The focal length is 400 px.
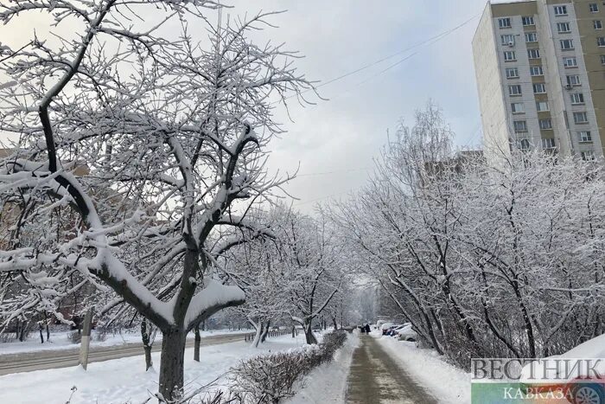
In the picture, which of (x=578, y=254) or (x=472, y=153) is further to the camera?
(x=472, y=153)

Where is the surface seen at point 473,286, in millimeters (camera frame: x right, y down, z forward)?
(4535, 2250, 10664)

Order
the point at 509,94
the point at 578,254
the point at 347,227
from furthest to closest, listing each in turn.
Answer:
1. the point at 509,94
2. the point at 347,227
3. the point at 578,254

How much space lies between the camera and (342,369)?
51.9 ft

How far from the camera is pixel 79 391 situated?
10.5 meters

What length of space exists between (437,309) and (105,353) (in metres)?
20.4

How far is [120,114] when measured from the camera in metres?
4.89

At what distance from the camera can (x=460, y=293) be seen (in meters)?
12.0

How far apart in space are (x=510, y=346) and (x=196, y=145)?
9.39m

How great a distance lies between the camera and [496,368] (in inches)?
404

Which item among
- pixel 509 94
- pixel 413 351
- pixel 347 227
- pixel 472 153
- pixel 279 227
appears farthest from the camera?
pixel 509 94

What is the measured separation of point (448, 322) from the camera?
16.1m

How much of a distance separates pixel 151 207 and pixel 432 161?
37.6 feet

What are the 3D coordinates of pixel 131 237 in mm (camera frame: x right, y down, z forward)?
(-2150, 446, 5055)

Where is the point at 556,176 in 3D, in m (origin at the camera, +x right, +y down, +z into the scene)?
(7.03, -0.72, 11.12)

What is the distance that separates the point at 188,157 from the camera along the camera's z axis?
628 cm

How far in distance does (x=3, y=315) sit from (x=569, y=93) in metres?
51.9

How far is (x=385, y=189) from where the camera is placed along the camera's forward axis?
1492cm

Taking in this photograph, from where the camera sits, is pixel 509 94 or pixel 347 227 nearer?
pixel 347 227

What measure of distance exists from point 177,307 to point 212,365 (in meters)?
12.9

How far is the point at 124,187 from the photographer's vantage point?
18.4ft

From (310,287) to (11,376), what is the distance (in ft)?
41.5

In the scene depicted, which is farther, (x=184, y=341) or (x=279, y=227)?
(x=279, y=227)
